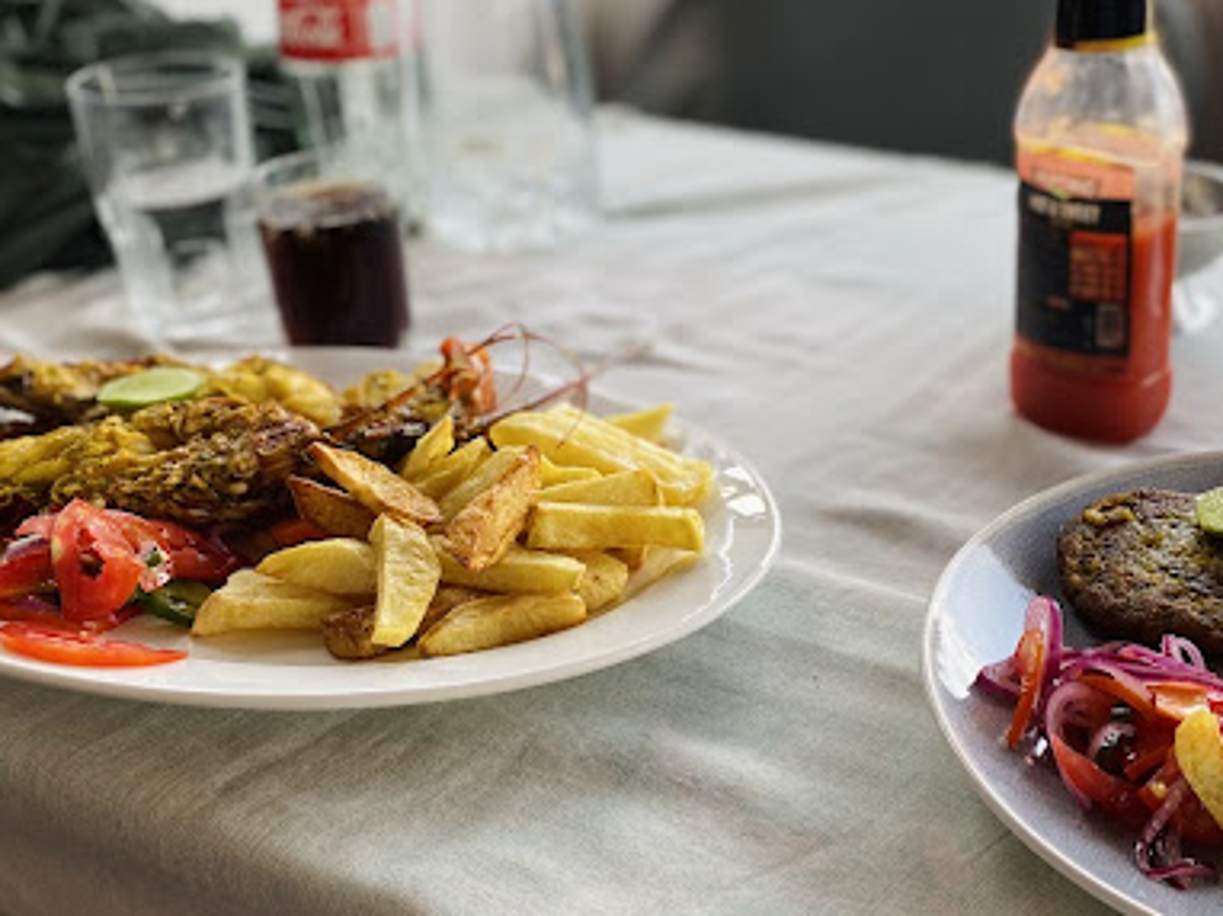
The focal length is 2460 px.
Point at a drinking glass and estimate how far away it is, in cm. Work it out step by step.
Location: (174, 187)
Edges: (142, 56), (209, 337)
Size in the image = √((209 - 142)² + (337 - 56)²) = 289 px
True size ≈ 11.9 cm
Depth = focal length · true size / size in the image = 2460 · 11.9 / 289 = 101.3 cm
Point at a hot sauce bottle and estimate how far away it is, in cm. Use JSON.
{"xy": [1096, 184], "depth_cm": 81.3}
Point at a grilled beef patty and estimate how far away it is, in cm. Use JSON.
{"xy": [1179, 578], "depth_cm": 71.8}
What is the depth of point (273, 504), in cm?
74.1
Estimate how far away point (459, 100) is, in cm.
113.2
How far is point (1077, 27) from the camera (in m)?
0.795
